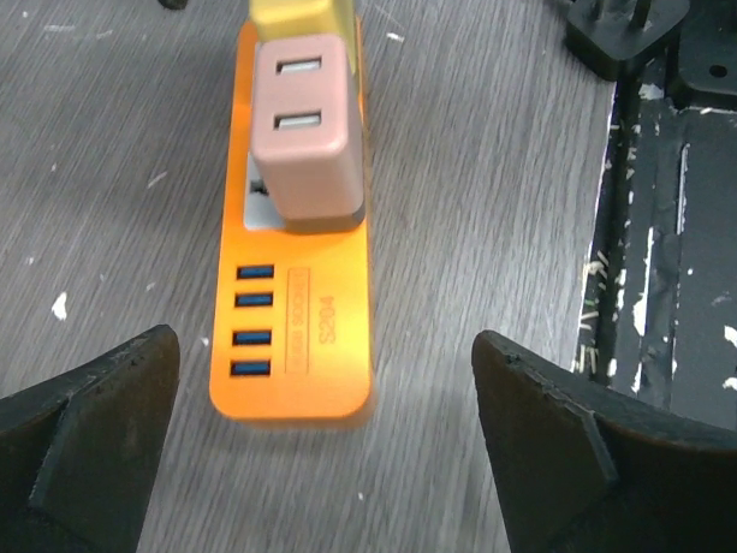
Query: Where along the depth axis is the orange socket strip at (x=299, y=329), counting from the camera?
Result: 15.6 cm
Query: Length of the straight line joining the table at (x=6, y=167) and the orange socket strip at (x=299, y=329)?
Result: 17.0 cm
Query: Along the viewing direction, how far away is the spot at pixel (x=358, y=457)?
Result: 17.2 cm
Query: So how far away from us is the table at (x=6, y=167) in this picture?
Result: 22.2 cm
Query: Give me the range from the camera to the spot at pixel (x=311, y=439).
Result: 17.4 cm
Query: What depth would a depth sensor at the camera report for the spot at pixel (x=350, y=325)?
Result: 15.6 cm
